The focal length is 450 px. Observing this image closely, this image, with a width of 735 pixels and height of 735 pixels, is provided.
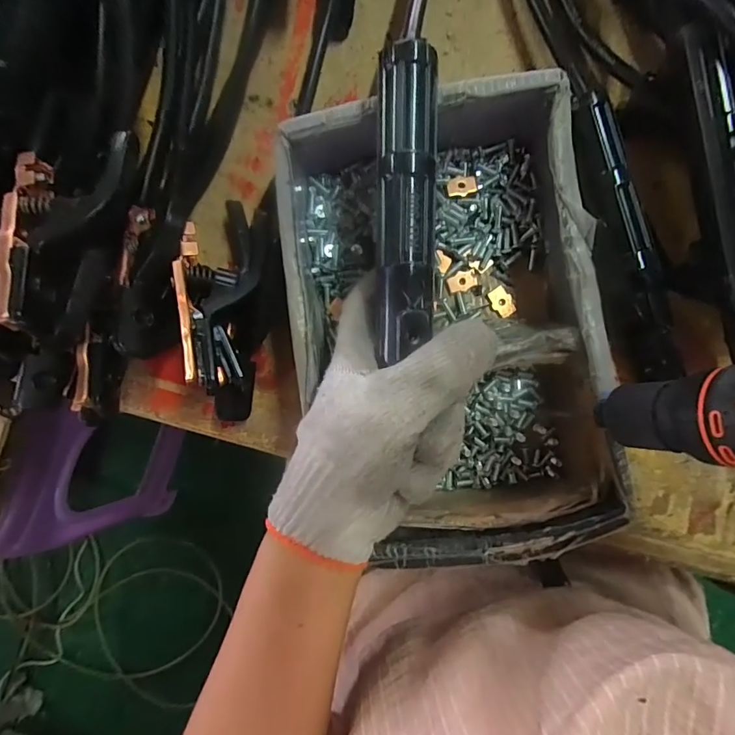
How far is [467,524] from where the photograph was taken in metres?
0.26

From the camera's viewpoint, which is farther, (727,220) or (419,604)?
(419,604)

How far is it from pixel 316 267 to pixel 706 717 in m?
0.28

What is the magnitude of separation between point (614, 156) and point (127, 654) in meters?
1.46

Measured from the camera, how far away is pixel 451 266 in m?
0.30

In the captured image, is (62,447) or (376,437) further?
(62,447)

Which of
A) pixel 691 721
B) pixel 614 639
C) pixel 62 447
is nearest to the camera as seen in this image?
pixel 691 721

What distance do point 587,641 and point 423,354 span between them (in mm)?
148

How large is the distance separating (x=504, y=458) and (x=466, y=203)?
167 mm

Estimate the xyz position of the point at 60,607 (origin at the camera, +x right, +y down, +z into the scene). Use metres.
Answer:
(-0.749, 0.587, 1.091)

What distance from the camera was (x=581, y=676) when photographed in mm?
180

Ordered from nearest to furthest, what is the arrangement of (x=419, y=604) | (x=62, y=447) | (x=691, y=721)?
(x=691, y=721)
(x=419, y=604)
(x=62, y=447)

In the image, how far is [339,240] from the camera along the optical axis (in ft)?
0.94

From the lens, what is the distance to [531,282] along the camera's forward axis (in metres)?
0.30

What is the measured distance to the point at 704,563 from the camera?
0.30m

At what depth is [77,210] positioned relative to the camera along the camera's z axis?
0.715 ft

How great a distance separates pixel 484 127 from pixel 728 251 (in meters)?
0.16

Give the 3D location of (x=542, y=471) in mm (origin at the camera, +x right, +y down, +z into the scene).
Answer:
(115, 69, 294)

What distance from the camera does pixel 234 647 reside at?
0.752 feet

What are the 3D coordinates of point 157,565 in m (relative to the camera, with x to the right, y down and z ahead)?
(-0.533, 0.503, 1.135)

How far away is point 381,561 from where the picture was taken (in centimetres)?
25.0

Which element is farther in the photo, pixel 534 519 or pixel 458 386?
pixel 534 519

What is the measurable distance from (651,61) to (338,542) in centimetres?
36.4
